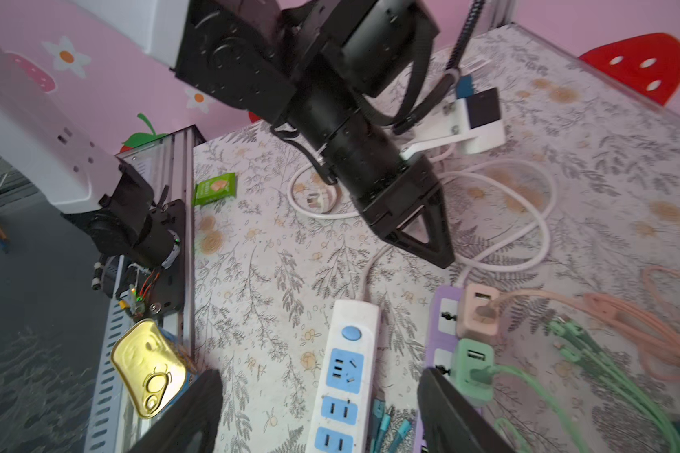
[request] To swap the places of the pink plug at 477,314 and the loose white plug at 316,200, which way in the image must the loose white plug at 316,200 move, right or left? Format: JSON
[reply] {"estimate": "right"}
[request] Drawing a vertical line through the white power strip at 346,373, how many of the pink plug at 477,314 and the white power strip at 346,373 lie strictly to its right in the picture: one or none? Format: JSON
[reply] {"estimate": "one"}
[request] If things can only be pushed rightward in the camera's view, which of the green plug at 473,368 or the white power strip at 346,373 should be pushed to widen the gap between them? Format: JSON
[reply] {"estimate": "the green plug"}
[request] If the picture were flipped upside down, would the loose white plug at 316,200 be above the white power strip at 346,373? Format: JSON
[reply] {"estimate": "no"}
[request] Which side of the green plug at 473,368 needs a block so the loose white plug at 316,200 can't slide sideways into it, right or left, from the camera's view? Format: JSON
[reply] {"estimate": "left"}
[request] In the OpenGL convention, where the camera looks down the negative z axis, which object has the more negative z value, the green plug at 473,368 or the loose white plug at 316,200? Format: JSON
[reply] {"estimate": "the loose white plug"}
